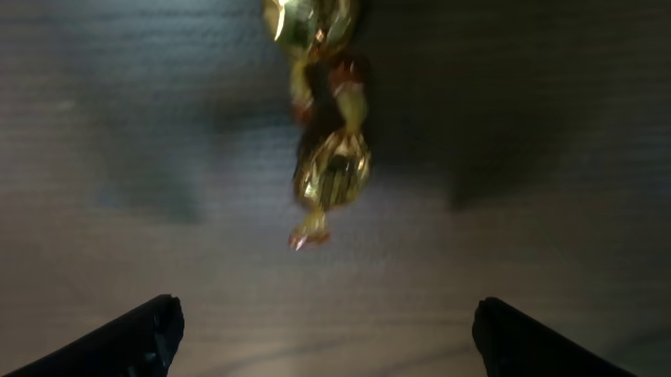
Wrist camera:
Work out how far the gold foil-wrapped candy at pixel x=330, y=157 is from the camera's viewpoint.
The camera is 9.7 cm from the gold foil-wrapped candy at pixel x=330, y=157.

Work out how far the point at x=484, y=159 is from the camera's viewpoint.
The camera is 11.6 cm from the point at x=484, y=159.

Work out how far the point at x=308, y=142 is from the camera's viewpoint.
The camera is 10.8 cm from the point at x=308, y=142.

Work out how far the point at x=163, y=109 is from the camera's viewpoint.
The camera is 9.9 cm from the point at x=163, y=109.

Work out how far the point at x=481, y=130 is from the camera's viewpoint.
The camera is 10.9 cm from the point at x=481, y=130.

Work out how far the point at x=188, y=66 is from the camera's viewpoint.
The camera is 9.2 cm from the point at x=188, y=66.

